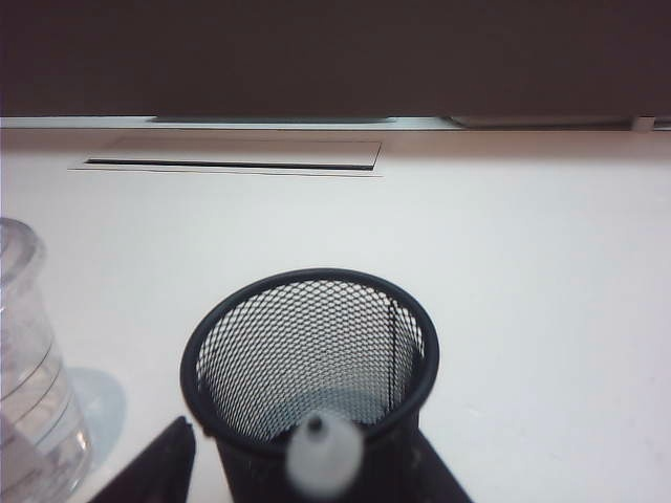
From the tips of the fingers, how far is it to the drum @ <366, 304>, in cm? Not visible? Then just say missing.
missing
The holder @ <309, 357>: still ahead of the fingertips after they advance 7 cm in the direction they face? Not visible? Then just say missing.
yes
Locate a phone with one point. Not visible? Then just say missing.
missing
